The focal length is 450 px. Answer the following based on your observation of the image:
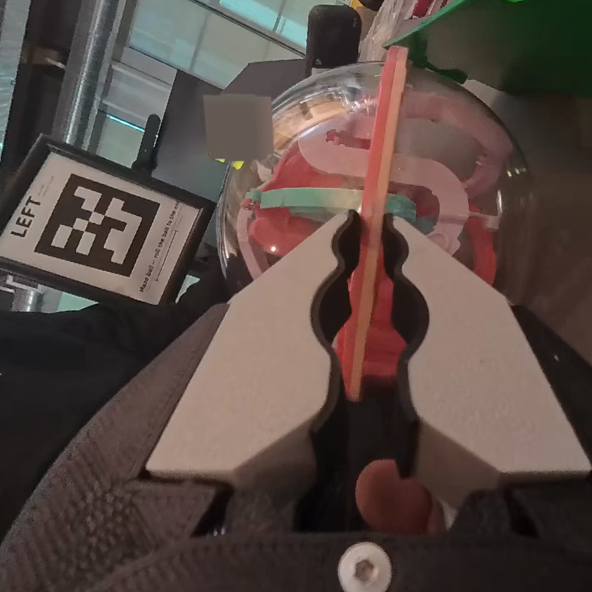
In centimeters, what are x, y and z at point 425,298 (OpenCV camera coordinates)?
(2.8, 0.0, 9.3)

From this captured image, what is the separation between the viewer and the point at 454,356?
79 millimetres

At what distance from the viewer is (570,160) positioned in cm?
21.2

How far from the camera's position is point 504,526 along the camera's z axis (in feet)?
0.18

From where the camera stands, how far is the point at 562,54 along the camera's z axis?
14.8 cm

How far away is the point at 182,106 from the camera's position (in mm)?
3750

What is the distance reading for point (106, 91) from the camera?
4812mm

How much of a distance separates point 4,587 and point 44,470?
0.32m

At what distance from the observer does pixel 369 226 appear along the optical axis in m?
0.14

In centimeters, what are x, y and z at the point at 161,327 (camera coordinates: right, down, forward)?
(-12.9, 2.8, 49.4)

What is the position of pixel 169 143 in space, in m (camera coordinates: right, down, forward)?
(-1.006, -1.306, 3.909)

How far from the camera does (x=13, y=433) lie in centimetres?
36.3

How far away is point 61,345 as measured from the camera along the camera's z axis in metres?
0.45
